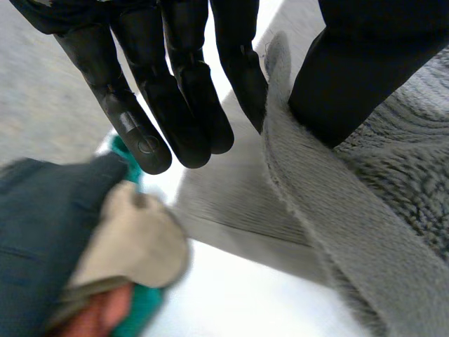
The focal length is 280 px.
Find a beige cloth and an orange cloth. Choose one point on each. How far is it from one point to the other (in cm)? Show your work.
Beige cloth: at (137, 245), depth ~ 18.9 cm
Orange cloth: at (108, 308), depth ~ 19.6 cm
Offset across the image ~ 5.3 cm
Depth offset = 19.6 - 18.9 = 0.7 cm
Total distance = sqrt(offset across the image**2 + depth offset**2) = sqrt(5.3**2 + 0.7**2) = 5.3 cm
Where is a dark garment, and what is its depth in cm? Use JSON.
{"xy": [50, 201], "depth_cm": 20.8}
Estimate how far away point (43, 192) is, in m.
0.223
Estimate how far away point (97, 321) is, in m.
0.184
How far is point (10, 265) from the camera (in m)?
0.178
